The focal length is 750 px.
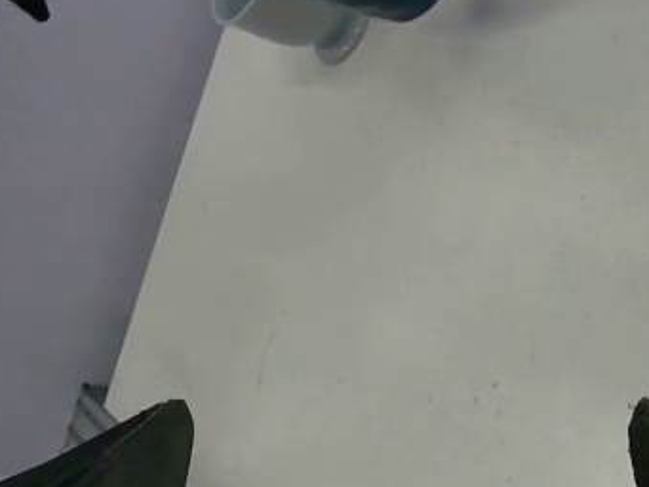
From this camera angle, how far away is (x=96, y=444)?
114 mm

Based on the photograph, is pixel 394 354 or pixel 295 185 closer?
pixel 394 354

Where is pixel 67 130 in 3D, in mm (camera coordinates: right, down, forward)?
(-248, -109, 772)

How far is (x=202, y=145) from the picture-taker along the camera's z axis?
0.764m

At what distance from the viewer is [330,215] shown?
22.08 inches

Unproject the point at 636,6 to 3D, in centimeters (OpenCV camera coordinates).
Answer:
(16.5, -12.6, 39.0)

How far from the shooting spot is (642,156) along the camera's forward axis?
362mm

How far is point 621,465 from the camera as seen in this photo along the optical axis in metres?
0.326

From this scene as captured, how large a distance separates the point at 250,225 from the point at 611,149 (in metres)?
0.347

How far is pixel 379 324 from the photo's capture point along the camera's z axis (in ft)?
1.592

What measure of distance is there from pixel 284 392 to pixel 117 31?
42.8 centimetres

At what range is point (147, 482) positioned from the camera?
12.3 centimetres

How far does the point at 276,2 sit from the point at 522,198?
0.785ft

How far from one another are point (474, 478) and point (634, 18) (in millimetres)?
260

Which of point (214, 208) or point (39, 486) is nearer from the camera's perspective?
point (39, 486)

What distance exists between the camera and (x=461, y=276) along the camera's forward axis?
43.9 cm

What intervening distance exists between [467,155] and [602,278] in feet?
0.440

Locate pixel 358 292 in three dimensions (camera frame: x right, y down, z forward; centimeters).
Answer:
(2.4, 3.3, 51.2)

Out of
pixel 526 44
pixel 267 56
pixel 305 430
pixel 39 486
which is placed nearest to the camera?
pixel 39 486

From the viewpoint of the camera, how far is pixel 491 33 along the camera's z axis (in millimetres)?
473

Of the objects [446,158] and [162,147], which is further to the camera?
[162,147]

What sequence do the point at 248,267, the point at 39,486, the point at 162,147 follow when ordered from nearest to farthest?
the point at 39,486
the point at 248,267
the point at 162,147
